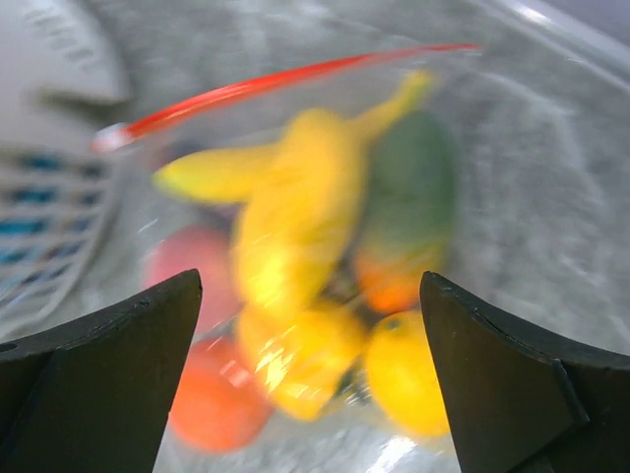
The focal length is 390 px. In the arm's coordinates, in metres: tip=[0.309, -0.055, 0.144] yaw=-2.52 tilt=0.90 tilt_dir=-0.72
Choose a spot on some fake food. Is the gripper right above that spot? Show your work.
Fake food: pixel (299, 236)
Spot straight below the gripper: (360, 262)
Gap right in the image ~ -0.030 m
Gap up in the image ~ 0.017 m
Image right, in the arm's axes = (cos(yaw), sin(yaw)) = (cos(-2.52), sin(-2.52)) = (-0.813, -0.582)
Image up, in the arm's axes = (-sin(yaw), cos(yaw)) = (0.582, -0.813)
Move = gap right * image right + gap up * image up = -0.030 * (-0.813, -0.582) + 0.017 * (0.582, -0.813) = (0.034, 0.004) m
New position = tip + move = (0.309, -0.055) + (0.034, 0.004) = (0.343, -0.051) m
Length of the move = sqrt(0.034**2 + 0.004**2) = 0.034 m
Lined up (within 0.02 m)? 0.034 >= 0.02, so no
